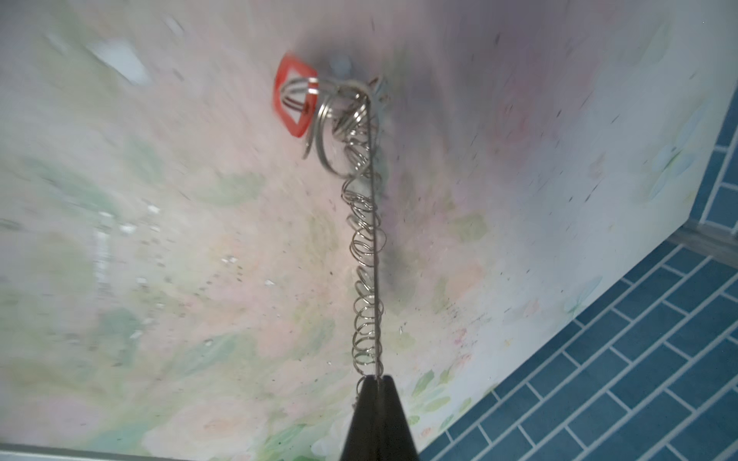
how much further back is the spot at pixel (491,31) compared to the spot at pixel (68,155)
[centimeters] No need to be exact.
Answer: 5 centimetres
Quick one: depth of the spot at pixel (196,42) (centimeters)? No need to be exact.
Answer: 12 centimetres
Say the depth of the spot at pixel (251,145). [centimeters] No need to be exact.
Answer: 14 centimetres
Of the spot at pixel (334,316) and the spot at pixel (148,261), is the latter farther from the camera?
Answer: no
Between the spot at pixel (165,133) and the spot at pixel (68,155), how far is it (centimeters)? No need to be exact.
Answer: 4 centimetres
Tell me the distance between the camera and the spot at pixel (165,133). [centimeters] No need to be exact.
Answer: 13 centimetres
